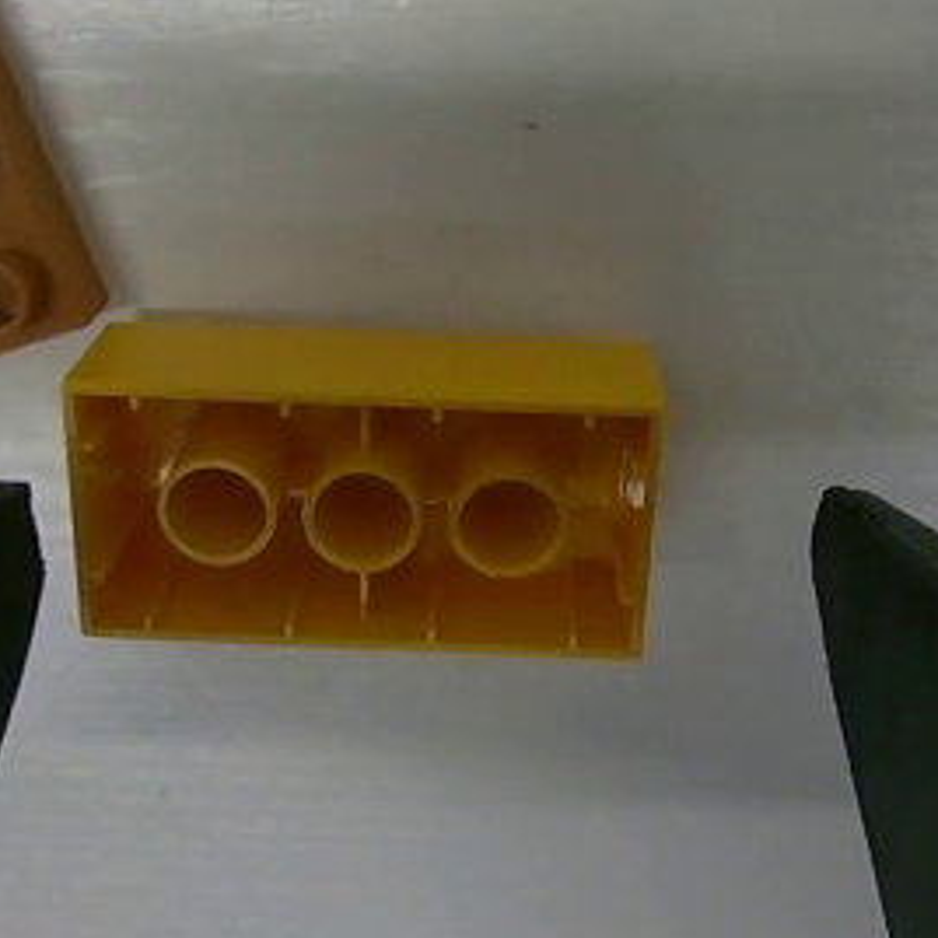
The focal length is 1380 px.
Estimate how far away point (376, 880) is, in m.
0.193
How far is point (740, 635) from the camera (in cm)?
17.9
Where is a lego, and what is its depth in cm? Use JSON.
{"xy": [330, 488], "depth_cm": 15.4}
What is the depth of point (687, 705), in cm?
18.2
